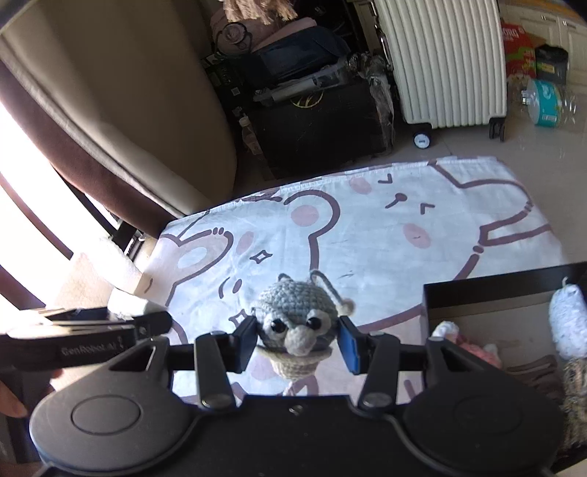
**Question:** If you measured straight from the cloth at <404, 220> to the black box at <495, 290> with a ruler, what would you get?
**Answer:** About 0.174 m apart.

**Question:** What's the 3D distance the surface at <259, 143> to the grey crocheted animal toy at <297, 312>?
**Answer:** The distance is about 0.704 m.

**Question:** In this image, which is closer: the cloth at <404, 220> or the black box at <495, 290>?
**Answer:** It looks like the black box is nearer.

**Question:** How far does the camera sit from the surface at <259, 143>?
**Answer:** Estimated at 0.728 m.

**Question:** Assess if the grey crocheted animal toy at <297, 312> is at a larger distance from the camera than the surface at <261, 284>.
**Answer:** No

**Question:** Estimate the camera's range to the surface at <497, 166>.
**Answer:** Close to 0.347 m.

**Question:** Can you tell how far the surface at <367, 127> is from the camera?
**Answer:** Maybe 0.665 m.

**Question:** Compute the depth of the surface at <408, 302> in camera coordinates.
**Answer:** I'd say 0.277 m.

